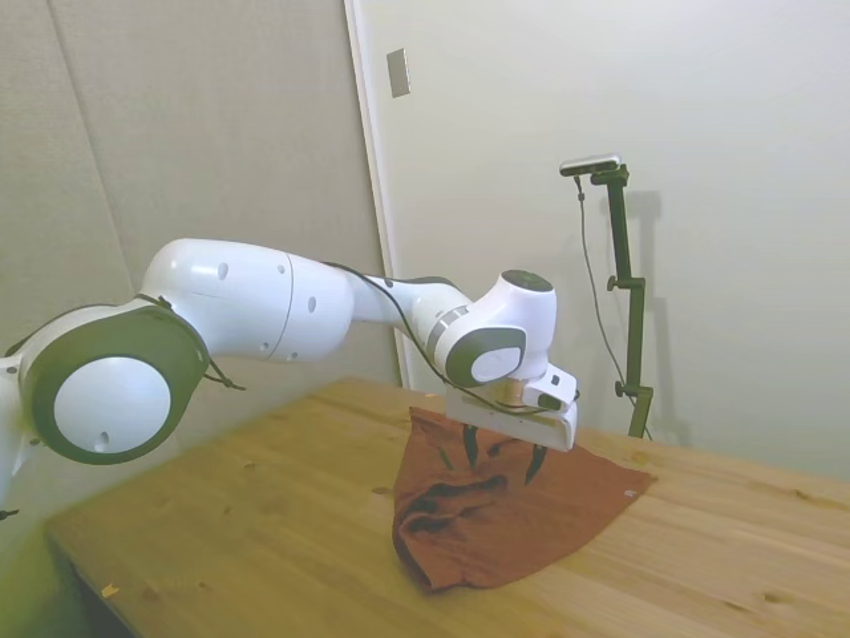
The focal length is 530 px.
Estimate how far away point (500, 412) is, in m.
0.76
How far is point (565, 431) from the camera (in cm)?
73.0
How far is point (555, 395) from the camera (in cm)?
70.0
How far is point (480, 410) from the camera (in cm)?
77.6
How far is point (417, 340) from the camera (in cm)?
68.4
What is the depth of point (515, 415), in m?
0.76
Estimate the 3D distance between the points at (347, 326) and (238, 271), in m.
0.12
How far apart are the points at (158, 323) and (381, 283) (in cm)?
30.4
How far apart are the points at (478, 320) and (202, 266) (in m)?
0.32
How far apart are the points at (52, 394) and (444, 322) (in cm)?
40.3
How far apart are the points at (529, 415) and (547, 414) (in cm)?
3.6
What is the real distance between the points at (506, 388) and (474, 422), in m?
0.11
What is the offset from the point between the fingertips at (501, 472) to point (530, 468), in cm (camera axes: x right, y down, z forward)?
3.8, -1.8, -4.3
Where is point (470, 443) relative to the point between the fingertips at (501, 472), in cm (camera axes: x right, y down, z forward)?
-5.0, -5.1, -1.7
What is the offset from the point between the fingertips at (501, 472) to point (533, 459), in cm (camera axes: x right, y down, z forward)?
4.0, -3.5, -5.3
